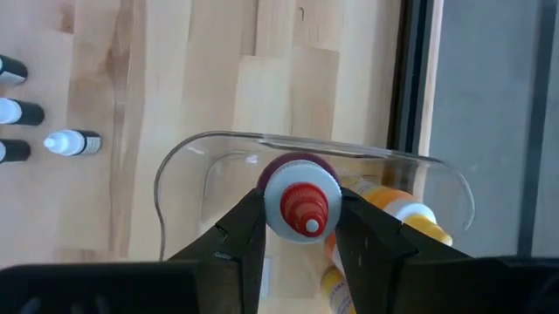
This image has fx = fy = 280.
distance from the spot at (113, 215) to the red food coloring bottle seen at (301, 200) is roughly 7.9 inches
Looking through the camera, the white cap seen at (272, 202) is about 3.8 inches away.
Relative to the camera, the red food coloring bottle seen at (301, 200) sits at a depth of 3.5 inches.
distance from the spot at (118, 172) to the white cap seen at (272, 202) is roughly 7.3 inches
